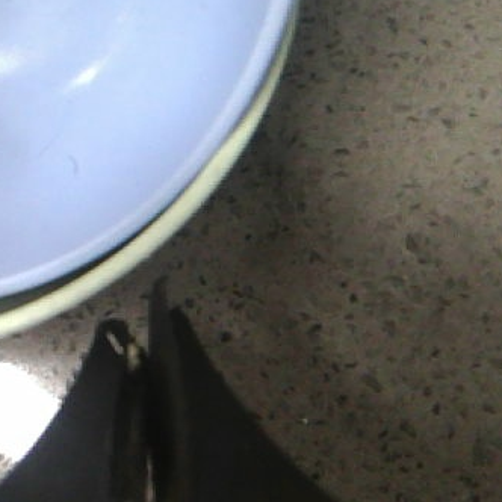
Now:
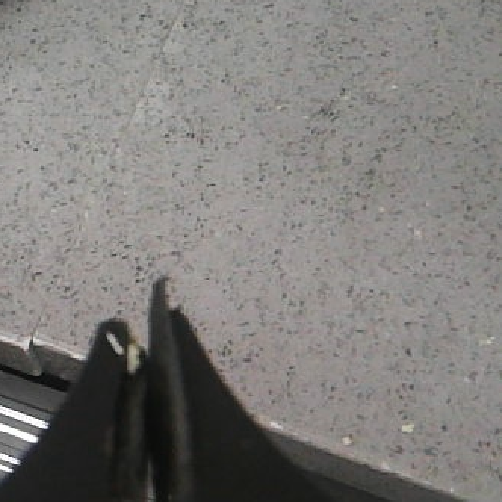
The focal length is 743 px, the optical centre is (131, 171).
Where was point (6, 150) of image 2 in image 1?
out of view
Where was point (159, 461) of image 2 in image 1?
on the gripper
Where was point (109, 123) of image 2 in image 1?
out of view
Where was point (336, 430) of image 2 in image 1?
out of view
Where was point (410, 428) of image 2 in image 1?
out of view
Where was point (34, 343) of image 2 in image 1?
out of view
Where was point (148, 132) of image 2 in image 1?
out of view
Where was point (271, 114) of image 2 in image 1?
out of view
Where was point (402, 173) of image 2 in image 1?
out of view
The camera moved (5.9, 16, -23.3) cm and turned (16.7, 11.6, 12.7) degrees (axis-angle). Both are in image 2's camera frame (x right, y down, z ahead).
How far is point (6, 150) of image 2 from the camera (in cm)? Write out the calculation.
In image 1: out of view, so can't triangulate
Estimated depth ≈ 33.2 cm
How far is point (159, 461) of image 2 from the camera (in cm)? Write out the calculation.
In image 1: it moves with the camera, so can't triangulate
Estimated depth ≈ 9.3 cm
